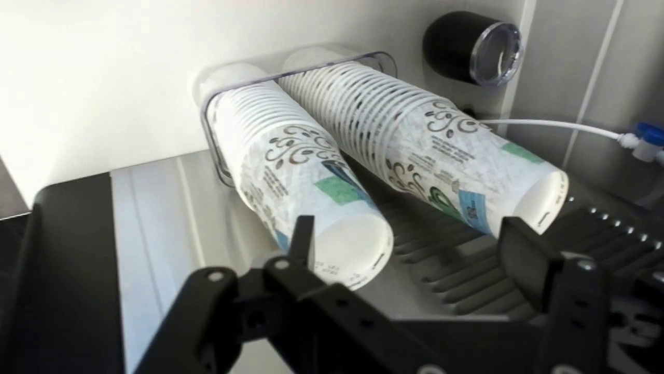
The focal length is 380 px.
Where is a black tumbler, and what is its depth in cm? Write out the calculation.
Position in the image: (470, 49)
Edge pixels: (423, 36), (518, 60)
Size in pixels = sqrt((518 - 423)^2 + (60 - 36)^2) = 98 px
Physical size ≈ 13.0 cm
Depth = focal length * physical size / size in pixels = 380 * 13.0 / 98 = 50.4 cm
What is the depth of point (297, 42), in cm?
46.2
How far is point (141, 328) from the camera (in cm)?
25.9
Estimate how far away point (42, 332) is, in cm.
25.7
